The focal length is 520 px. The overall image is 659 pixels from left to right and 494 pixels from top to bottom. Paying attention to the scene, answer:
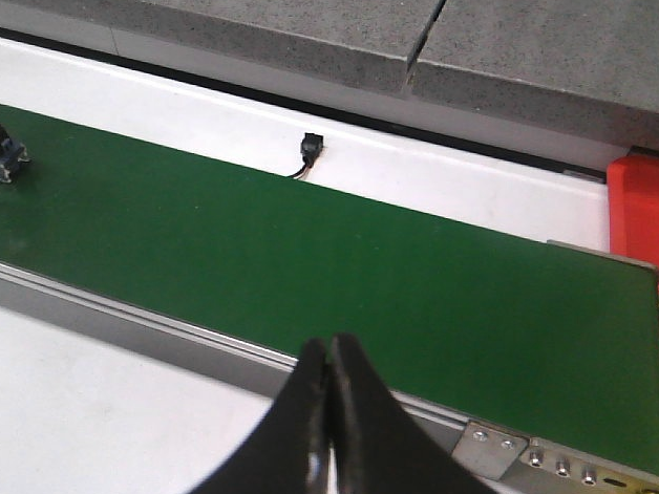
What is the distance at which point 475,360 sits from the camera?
12.55 inches

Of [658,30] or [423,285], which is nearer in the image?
[423,285]

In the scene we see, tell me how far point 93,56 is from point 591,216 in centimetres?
59.9

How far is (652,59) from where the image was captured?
50.0 centimetres

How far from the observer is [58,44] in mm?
656

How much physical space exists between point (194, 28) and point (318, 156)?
0.190 metres

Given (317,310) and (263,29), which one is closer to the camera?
(317,310)

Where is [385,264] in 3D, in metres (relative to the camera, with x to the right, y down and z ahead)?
(0.039, 0.013, 0.363)

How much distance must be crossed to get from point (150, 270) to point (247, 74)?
0.312 m

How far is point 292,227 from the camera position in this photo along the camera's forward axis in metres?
0.382

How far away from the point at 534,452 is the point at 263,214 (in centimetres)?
23.5

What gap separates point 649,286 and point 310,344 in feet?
1.108

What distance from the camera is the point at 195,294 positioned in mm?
343

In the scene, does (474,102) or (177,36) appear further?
(177,36)

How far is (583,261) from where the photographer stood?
0.371m

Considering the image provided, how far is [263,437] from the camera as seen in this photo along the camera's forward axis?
0.075m

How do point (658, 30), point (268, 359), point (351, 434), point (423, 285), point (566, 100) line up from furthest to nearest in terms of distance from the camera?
point (658, 30), point (566, 100), point (423, 285), point (268, 359), point (351, 434)

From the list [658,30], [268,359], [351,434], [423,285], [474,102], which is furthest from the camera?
[658,30]

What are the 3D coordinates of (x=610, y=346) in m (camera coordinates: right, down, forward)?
(0.175, 0.062, 0.328)

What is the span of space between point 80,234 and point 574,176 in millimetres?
458

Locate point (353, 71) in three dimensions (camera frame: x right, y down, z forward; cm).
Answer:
(2.4, -17.5, 51.4)

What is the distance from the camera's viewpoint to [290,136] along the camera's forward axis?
1.828ft

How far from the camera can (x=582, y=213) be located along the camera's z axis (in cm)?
49.5
